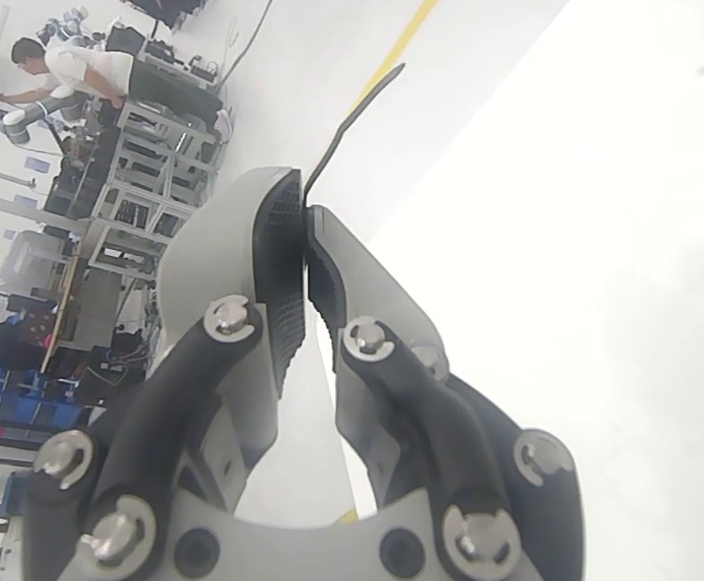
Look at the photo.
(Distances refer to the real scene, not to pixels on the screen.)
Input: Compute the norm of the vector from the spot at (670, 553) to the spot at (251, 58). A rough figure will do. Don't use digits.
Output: Four hundred thirty centimetres
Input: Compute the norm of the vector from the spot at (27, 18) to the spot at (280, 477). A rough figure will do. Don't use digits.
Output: Six hundred seven centimetres
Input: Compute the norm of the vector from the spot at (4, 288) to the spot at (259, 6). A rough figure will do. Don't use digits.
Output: Three hundred forty-five centimetres
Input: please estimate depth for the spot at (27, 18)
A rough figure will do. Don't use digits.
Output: Four hundred ninety-nine centimetres
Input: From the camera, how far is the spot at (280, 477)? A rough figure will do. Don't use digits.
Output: Two hundred eight centimetres
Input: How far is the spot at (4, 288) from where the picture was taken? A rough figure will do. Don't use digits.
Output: Four hundred ten centimetres
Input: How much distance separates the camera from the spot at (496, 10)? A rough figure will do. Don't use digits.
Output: One hundred sixty centimetres
